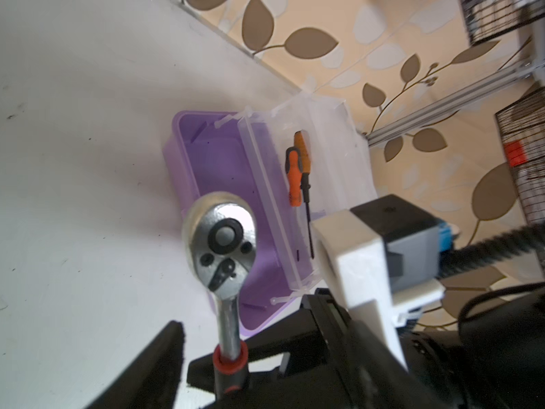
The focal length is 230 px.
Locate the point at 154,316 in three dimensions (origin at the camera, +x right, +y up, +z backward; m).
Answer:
(-0.142, -0.126, -0.271)

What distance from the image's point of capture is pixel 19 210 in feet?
0.704

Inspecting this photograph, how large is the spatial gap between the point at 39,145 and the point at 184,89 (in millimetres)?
203

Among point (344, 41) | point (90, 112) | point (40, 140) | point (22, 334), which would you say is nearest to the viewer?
point (22, 334)

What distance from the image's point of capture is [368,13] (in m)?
0.449

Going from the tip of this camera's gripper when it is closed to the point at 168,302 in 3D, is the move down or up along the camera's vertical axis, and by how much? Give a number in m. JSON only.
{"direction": "down", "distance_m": 0.064}

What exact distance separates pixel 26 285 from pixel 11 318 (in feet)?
0.087

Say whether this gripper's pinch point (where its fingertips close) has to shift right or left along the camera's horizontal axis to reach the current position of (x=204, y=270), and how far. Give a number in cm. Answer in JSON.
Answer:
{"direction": "left", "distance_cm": 2.3}

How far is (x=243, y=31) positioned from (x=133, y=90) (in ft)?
0.927

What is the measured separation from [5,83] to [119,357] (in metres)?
0.292

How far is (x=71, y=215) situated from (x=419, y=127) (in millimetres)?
879

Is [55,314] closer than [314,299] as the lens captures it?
No

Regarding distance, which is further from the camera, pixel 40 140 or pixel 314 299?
pixel 40 140

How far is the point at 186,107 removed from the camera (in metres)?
0.358

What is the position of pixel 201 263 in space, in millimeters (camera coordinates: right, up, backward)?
(-27, -21, -86)

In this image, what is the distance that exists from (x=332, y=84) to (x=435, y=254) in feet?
2.015

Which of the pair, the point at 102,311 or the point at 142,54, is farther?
the point at 142,54

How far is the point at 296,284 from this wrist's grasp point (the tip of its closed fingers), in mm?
204

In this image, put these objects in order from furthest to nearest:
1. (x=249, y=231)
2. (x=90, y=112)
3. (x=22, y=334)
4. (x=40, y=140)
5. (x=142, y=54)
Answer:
(x=142, y=54)
(x=90, y=112)
(x=40, y=140)
(x=22, y=334)
(x=249, y=231)

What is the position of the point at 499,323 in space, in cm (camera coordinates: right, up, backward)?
(12.4, -6.1, -12.7)

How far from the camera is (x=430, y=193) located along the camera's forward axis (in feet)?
2.256

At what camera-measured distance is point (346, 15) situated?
45.1cm

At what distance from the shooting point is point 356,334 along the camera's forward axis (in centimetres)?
8.7

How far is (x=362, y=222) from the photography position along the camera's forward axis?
0.320 ft

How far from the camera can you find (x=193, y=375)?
129 millimetres

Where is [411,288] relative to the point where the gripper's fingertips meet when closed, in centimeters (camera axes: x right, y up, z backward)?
(6.2, 1.8, -0.4)

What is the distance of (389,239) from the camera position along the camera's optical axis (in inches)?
3.40
